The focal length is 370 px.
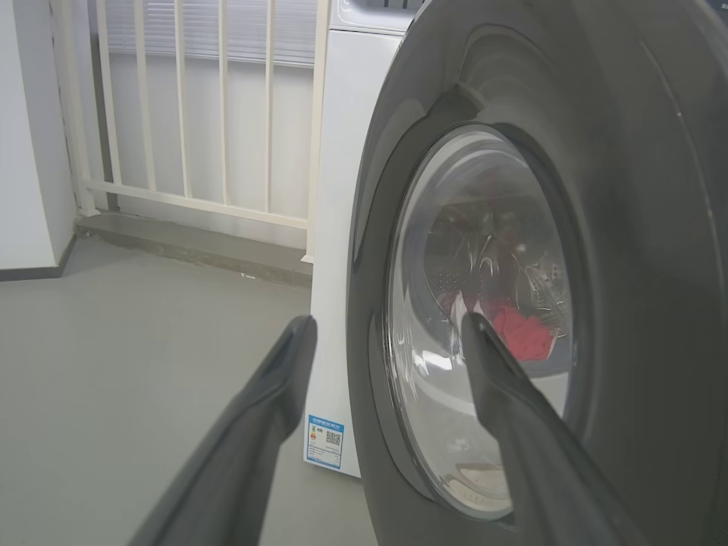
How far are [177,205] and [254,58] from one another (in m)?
0.61

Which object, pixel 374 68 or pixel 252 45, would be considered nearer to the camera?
pixel 374 68

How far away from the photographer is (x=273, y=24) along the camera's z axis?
3.645 feet

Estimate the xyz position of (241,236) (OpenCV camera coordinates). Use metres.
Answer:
(-0.467, -0.137, 1.459)

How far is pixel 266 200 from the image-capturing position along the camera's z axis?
132.3 centimetres

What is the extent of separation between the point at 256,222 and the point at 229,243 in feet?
0.41

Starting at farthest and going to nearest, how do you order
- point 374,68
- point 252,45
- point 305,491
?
point 252,45
point 305,491
point 374,68

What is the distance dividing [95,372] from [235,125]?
0.83 meters

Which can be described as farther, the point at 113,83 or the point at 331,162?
the point at 113,83

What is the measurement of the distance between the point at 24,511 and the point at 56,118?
48.48 inches

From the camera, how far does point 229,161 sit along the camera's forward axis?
4.294ft

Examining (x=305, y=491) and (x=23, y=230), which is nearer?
(x=305, y=491)

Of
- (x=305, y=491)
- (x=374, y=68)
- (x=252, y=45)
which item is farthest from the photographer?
(x=252, y=45)

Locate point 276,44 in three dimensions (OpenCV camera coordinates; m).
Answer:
(-0.268, -0.699, 1.130)

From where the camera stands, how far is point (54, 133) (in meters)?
1.25

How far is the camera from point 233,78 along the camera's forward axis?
120.1 centimetres

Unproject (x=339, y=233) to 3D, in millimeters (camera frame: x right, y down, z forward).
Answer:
(-32, -53, 499)

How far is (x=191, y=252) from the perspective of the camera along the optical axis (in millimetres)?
1368

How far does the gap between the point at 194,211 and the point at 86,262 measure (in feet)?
1.38

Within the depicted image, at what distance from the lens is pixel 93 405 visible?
0.78 metres

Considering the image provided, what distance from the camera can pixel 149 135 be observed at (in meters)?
1.36

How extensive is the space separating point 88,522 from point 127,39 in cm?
139.8

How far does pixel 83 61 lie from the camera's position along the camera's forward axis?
4.199ft
